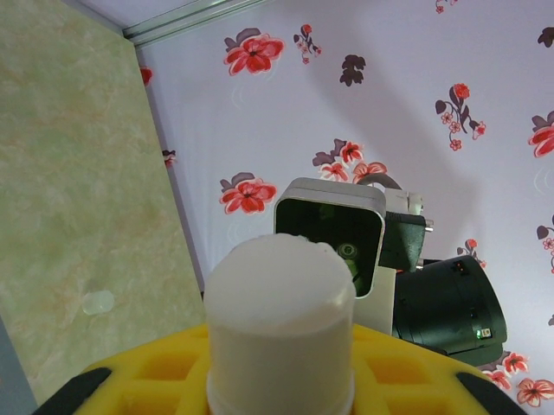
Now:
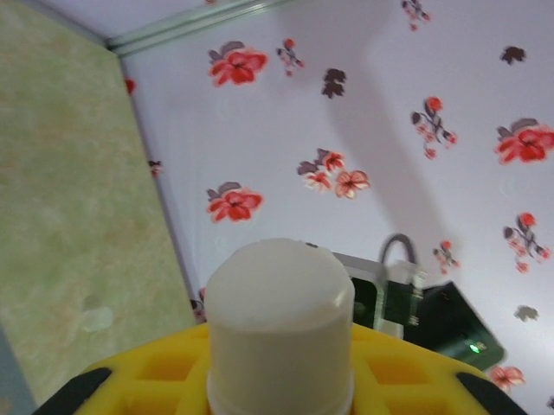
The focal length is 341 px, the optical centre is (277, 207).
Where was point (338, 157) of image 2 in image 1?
[356, 148]
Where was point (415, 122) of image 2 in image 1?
[439, 111]
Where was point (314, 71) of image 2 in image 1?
[332, 57]
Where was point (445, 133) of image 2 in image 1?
[472, 123]
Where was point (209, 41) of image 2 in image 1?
[226, 29]
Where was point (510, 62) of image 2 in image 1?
[548, 45]
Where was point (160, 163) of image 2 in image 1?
[174, 153]
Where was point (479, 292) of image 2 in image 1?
[508, 296]
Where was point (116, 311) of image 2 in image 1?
[119, 296]
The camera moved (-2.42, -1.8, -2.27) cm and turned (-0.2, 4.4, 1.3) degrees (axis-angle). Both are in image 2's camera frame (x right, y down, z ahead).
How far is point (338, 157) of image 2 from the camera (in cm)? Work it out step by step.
Same point in image 1: (356, 148)
Lens distortion: small
With the camera's turn undone = (356, 148) rotated by (0.2, -4.4, -1.3) degrees = (328, 146)
Shift in y = 146 - 157 = -11 px
Pixels from centre = 146 - 207 = -61 px
Depth = (focal length × move down - pixels from centre × move ahead) / shift = (341 × (-1.8) - (-61) × (-2.27)) / (-11) = (-613.8 - 138.47) / (-11) = -752.27 / (-11) = 68.4 cm
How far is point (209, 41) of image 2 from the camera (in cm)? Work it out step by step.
Same point in image 1: (226, 29)
Lens distortion: small
With the camera's turn undone = (226, 29) rotated by (0.2, -4.4, -1.3) degrees = (195, 26)
Shift in y = 26 - 41 = -15 px
Pixels from centre = 26 - 207 = -181 px
Depth = (focal length × move down - pixels from centre × move ahead) / shift = (341 × (-1.8) - (-181) × (-2.27)) / (-15) = (-613.8 - 410.87) / (-15) = -1024.67 / (-15) = 68.3 cm
